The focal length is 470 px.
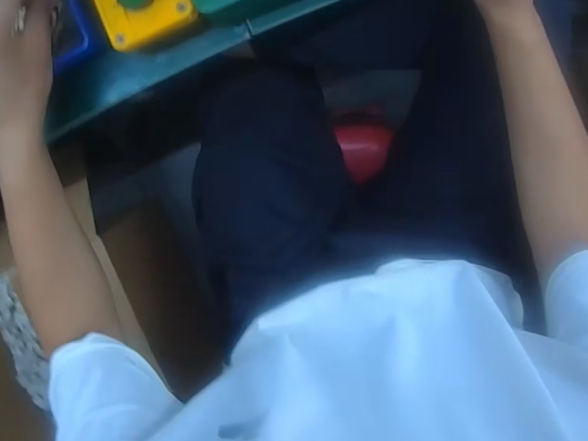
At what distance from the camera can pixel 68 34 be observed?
0.34 metres

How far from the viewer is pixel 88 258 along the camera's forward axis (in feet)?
1.35

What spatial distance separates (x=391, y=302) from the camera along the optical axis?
40.9cm

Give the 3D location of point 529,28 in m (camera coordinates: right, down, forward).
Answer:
(0.197, -0.154, 0.329)

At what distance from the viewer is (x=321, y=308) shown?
44.0cm

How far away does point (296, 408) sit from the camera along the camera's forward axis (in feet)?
1.06

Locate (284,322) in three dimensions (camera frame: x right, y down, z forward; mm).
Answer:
(-8, 99, 448)

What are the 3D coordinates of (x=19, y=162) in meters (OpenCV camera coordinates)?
(-0.211, -0.044, 0.317)

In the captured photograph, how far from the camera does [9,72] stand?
11.06 inches

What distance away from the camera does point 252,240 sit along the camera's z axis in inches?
19.28

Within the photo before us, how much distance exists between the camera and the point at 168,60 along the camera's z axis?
0.37m

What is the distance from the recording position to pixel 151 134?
3.583 feet
